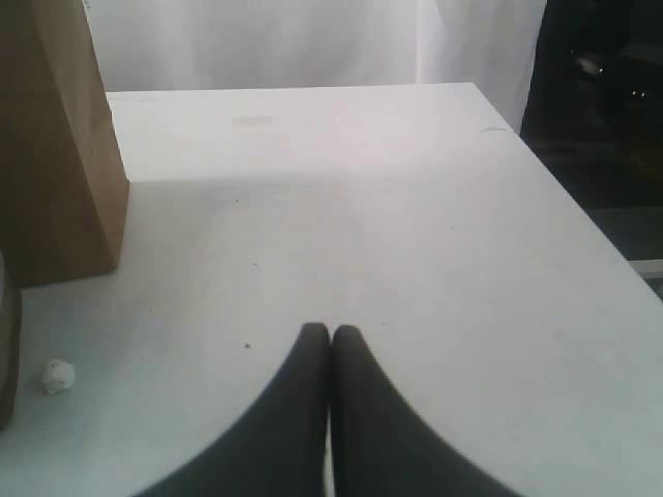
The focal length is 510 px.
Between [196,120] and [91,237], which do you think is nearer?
[91,237]

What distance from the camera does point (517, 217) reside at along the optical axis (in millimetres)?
455

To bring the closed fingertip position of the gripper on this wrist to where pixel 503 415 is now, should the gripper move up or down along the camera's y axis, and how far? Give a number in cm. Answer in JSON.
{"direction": "down", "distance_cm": 7.6}

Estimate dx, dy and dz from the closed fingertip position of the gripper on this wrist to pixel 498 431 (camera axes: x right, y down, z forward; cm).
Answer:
(9.5, 8.2, 16.7)

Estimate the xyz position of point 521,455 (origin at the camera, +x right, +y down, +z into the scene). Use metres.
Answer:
(0.102, 0.122, 0.275)

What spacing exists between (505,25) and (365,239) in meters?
0.512

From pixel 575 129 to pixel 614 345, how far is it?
1.911 metres

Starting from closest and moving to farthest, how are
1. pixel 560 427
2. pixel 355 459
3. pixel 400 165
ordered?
1. pixel 355 459
2. pixel 560 427
3. pixel 400 165

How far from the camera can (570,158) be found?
79.77 inches

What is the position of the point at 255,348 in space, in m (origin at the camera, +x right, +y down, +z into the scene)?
(-0.049, 0.080, 0.337)

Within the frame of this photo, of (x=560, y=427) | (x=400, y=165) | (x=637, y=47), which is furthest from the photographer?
(x=637, y=47)

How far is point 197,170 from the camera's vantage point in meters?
0.531

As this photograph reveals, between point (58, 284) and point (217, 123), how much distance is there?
0.300 meters

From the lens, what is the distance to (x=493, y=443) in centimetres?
28.1

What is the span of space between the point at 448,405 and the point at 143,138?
0.457m

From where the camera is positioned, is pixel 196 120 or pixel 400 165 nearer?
pixel 400 165

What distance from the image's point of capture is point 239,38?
29.71 inches

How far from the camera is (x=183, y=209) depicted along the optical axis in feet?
1.545

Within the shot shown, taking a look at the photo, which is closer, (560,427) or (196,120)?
(560,427)

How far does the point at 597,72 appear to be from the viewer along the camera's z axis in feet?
6.259

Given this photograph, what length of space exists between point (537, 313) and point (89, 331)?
1.013 ft

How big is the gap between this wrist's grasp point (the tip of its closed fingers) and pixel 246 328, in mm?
241

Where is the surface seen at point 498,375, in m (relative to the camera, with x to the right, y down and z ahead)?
(0.104, 0.092, 0.318)

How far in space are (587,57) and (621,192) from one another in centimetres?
50.3

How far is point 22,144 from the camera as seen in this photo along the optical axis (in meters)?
0.318

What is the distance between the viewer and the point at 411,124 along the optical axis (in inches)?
24.30

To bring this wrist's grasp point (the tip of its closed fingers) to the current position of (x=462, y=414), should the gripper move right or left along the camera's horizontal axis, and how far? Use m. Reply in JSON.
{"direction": "right", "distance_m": 0.077}
